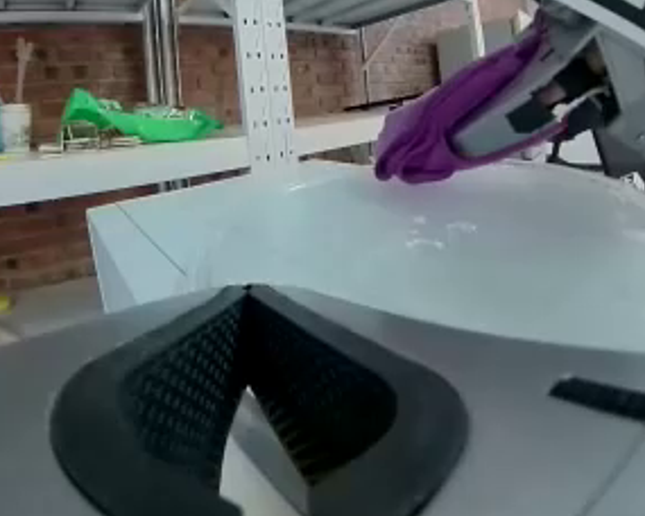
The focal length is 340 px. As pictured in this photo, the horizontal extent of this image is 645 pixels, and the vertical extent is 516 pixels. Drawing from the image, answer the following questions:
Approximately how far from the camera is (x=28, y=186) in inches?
12.96

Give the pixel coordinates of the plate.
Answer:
(494, 259)

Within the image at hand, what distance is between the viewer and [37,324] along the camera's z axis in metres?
0.713

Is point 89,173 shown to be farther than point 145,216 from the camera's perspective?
Yes

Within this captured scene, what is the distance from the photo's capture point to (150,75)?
33.02 inches

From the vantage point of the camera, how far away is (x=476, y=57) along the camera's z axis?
1099 millimetres

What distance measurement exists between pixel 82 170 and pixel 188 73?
832 millimetres

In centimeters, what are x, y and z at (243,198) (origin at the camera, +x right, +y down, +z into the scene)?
(-7.1, -5.2, 30.3)

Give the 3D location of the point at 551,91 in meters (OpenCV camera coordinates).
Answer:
(0.139, -0.084, 0.174)

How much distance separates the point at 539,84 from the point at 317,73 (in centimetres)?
145.4

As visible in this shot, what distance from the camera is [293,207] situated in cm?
26.4

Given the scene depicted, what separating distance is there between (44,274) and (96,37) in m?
0.801

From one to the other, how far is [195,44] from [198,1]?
0.731 feet

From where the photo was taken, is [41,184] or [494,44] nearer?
[41,184]

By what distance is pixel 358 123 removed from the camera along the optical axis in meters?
0.712

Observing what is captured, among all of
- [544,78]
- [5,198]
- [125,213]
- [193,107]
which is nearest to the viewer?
[544,78]

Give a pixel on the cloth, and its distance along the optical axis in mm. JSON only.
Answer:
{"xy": [419, 141], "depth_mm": 239}

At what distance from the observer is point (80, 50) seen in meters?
0.725

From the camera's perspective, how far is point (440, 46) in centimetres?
193.6
